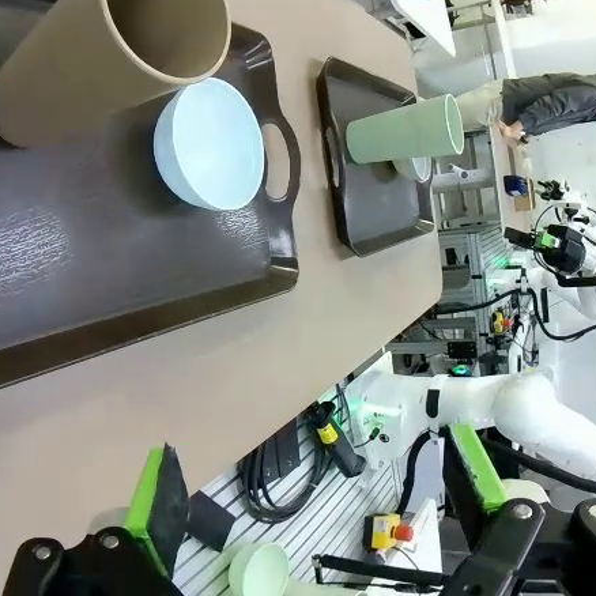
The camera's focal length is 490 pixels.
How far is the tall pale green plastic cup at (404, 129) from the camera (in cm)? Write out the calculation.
Physical size: about 7.2 cm
Edges: (402, 108), (407, 158)
Apparent size = sqrt((407 - 402)^2 + (158 - 108)^2) = 50 px
Distance = focal length * physical size / apparent size = 490 * 7.2 / 50 = 70.6 cm
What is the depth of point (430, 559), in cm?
118.1
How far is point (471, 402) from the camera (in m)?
0.93
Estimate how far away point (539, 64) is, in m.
3.90
